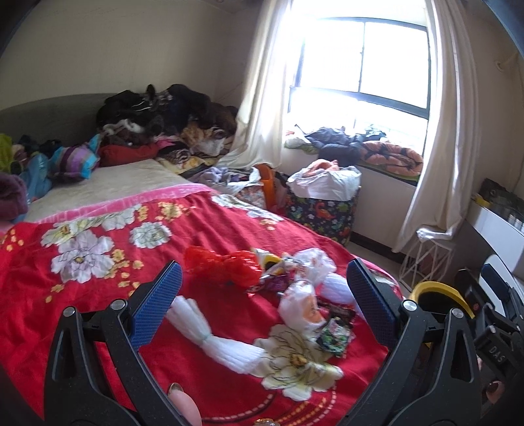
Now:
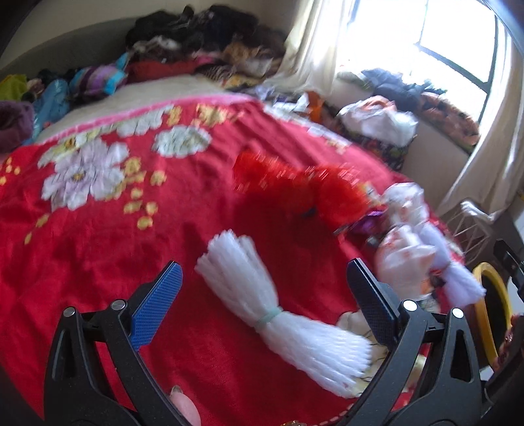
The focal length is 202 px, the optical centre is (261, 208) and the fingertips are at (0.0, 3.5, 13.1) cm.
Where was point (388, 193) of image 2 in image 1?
[297, 258]
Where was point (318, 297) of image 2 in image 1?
[238, 330]
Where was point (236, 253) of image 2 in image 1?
[183, 306]
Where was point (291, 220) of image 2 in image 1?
[223, 287]
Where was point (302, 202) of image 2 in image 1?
[223, 277]
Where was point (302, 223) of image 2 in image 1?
[228, 288]
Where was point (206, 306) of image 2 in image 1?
[171, 334]
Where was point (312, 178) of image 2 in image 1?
[226, 262]
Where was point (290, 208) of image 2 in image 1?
[218, 280]
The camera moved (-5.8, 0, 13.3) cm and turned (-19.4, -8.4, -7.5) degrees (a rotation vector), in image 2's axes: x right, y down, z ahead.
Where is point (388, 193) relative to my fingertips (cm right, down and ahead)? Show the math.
In image 1: (297, 258)
Lens distortion: too large to triangulate
Estimated depth ≈ 22.7 cm
Right of the camera ≈ 16.7 cm
Down from the camera ≈ -1.9 cm
From the fingertips = (right, down, depth) − fingertips = (16.7, -1.9, 22.7) − (0.0, 3.5, 13.1) = (16.7, -5.4, 9.6) cm
Between the fingers? no
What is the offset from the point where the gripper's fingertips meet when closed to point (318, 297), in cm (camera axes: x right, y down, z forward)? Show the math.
In image 1: (238, 330)
Lens distortion: too large to triangulate
Estimated depth ≈ 15.7 cm
Right of the camera ≈ 4.9 cm
Down from the camera ≈ 7.6 cm
From the fingertips = (right, down, depth) − fingertips = (4.9, 7.6, 15.7) − (0.0, 3.5, 13.1) = (4.9, 4.1, 2.6) cm
Between the fingers? no
